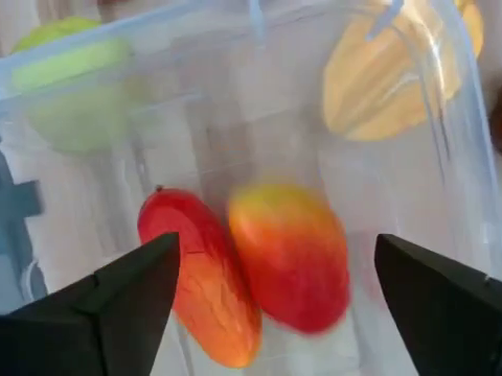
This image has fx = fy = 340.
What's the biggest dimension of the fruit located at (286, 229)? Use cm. roughly 9.0 cm
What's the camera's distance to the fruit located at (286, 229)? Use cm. roughly 18.4 cm
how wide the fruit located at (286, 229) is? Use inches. roughly 2.3 in
